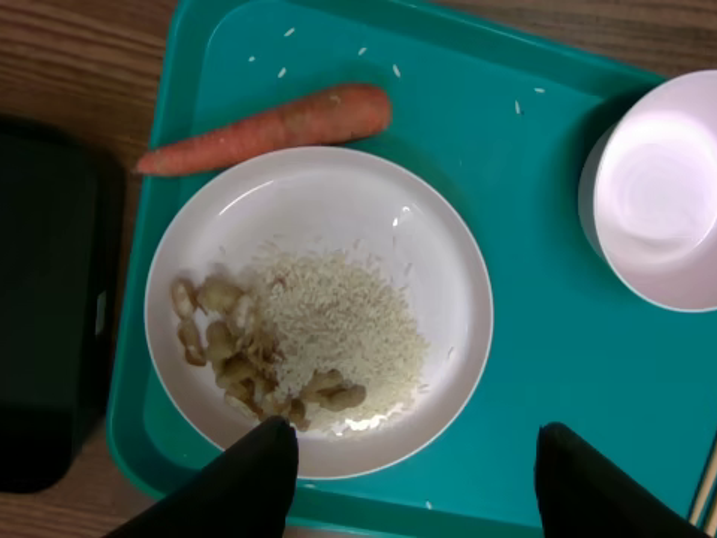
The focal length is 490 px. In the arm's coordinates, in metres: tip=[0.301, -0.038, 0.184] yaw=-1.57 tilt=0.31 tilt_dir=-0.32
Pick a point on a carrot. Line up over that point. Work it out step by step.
Carrot: pixel (342, 114)
Spot straight below the gripper: (383, 279)
Error right in the image ≈ -0.020 m
Error up in the image ≈ 0.085 m
Image right, in the arm's axes = (cos(yaw), sin(yaw)) = (cos(-1.57), sin(-1.57)) = (0.001, -1.000)
Image up, in the arm's axes = (-sin(yaw), cos(yaw)) = (1.000, 0.001)
Move = error right × image right + error up × image up = -0.020 × (0.001, -1.000) + 0.085 × (1.000, 0.001) = (0.085, 0.020) m
Target = tip + move = (0.301, -0.038) + (0.085, 0.020) = (0.386, -0.018) m
Distance to move = √(0.085² + 0.020²) = 0.087 m
Lined up to begin with (within 0.02 m)? 0.087 ≥ 0.02, so no
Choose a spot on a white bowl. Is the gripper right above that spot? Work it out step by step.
White bowl: pixel (696, 181)
Spot straight below the gripper: (383, 279)
Error right in the image ≈ 0.184 m
Error up in the image ≈ 0.056 m
Image right, in the arm's axes = (cos(yaw), sin(yaw)) = (cos(-1.57), sin(-1.57)) = (0.001, -1.000)
Image up, in the arm's axes = (-sin(yaw), cos(yaw)) = (1.000, 0.001)
Move = error right × image right + error up × image up = 0.184 × (0.001, -1.000) + 0.056 × (1.000, 0.001) = (0.056, -0.184) m
Target = tip + move = (0.301, -0.038) + (0.056, -0.184) = (0.357, -0.222) m
Distance to move = √(0.056² + (-0.184)²) = 0.192 m
Lined up (within 0.02 m)? 0.192 ≥ 0.02, so no
